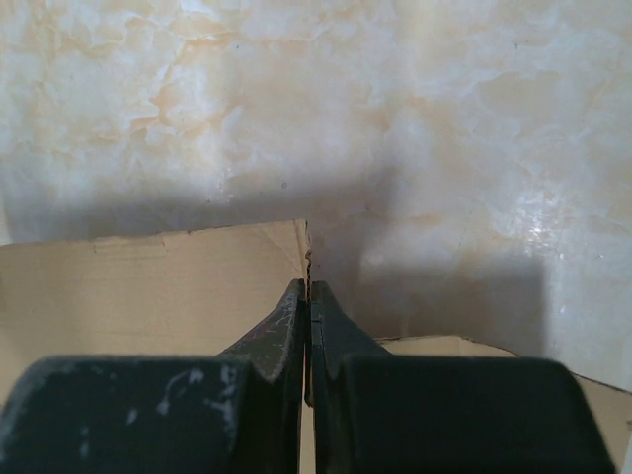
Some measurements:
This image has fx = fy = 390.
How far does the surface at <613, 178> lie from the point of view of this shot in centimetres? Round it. It's roughly 17 cm from the lens.
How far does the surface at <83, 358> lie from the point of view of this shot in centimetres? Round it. It's roughly 3 cm from the lens.
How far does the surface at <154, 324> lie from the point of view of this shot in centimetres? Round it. It's roughly 24 cm from the lens.
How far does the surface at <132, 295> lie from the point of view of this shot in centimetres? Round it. It's roughly 25 cm from the lens.
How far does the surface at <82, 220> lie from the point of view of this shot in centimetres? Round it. It's roughly 28 cm from the lens.
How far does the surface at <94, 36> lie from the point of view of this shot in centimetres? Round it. It's roughly 23 cm from the lens.
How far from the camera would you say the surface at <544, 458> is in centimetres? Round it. Close to 3 cm.
